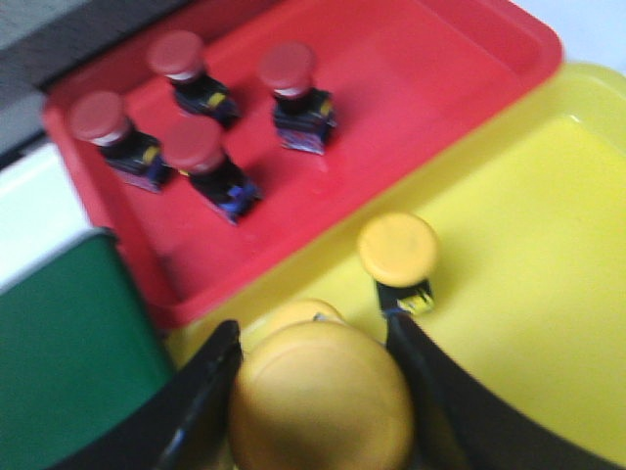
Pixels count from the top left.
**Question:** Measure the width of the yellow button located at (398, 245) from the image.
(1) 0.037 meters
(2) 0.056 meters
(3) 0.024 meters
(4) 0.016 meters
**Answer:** 1

